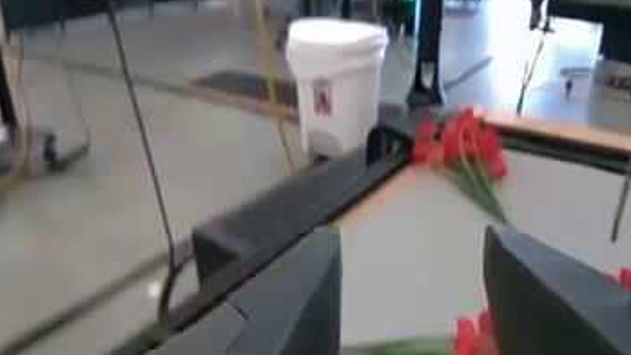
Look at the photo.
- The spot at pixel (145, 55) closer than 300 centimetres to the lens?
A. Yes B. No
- B
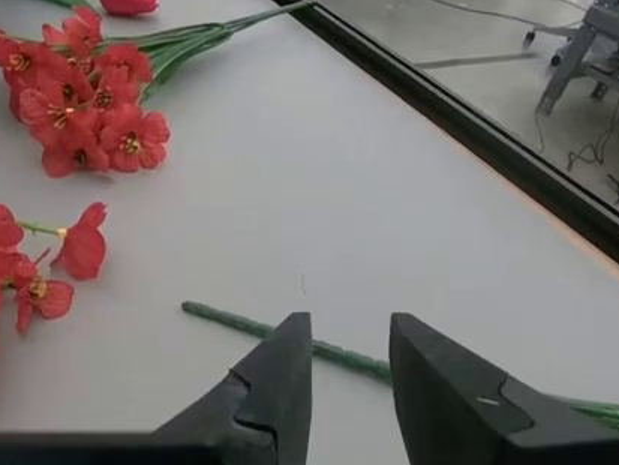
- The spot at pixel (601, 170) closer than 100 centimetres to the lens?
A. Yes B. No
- B
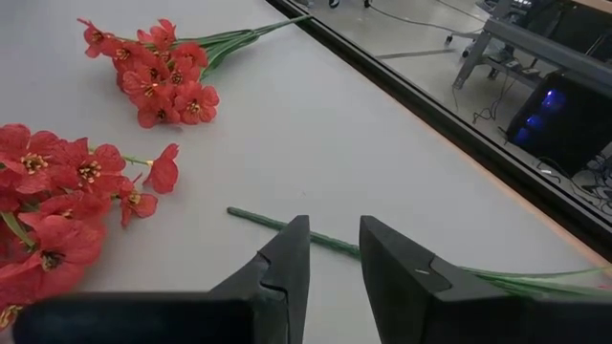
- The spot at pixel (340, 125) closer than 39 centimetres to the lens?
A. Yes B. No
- A
